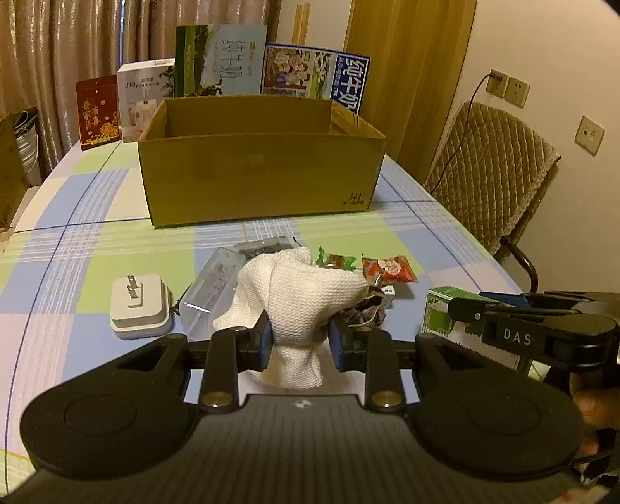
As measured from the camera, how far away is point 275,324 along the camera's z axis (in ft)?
0.43

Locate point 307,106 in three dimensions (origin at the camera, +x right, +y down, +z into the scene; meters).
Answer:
(0.009, -0.273, 0.521)

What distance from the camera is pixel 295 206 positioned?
0.42 meters

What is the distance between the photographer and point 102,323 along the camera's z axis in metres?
0.24

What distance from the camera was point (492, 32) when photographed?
641 millimetres

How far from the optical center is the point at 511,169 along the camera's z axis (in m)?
0.70

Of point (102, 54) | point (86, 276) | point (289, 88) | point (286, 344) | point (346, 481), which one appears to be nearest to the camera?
point (346, 481)

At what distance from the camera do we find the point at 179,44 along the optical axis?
46.6 cm

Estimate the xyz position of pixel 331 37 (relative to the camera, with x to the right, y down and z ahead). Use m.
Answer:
(0.093, -0.667, 0.746)

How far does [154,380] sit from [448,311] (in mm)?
209

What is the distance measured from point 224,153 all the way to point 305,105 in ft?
0.88

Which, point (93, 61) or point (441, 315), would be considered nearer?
point (441, 315)

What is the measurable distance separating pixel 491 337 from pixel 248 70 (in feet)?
2.20

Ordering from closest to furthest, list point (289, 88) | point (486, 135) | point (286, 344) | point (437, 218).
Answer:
point (286, 344), point (437, 218), point (289, 88), point (486, 135)

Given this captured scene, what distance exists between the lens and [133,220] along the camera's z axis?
14.83 inches

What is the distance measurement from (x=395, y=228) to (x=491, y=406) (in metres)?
0.42

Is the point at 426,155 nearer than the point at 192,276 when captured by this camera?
No

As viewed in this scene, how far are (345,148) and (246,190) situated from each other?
146 millimetres

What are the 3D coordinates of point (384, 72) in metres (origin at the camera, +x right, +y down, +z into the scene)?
(0.261, -0.553, 0.777)

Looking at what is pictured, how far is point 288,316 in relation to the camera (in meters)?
0.13

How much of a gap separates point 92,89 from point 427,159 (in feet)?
3.87

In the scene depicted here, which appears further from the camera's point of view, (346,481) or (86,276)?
(86,276)

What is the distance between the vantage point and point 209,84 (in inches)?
22.01
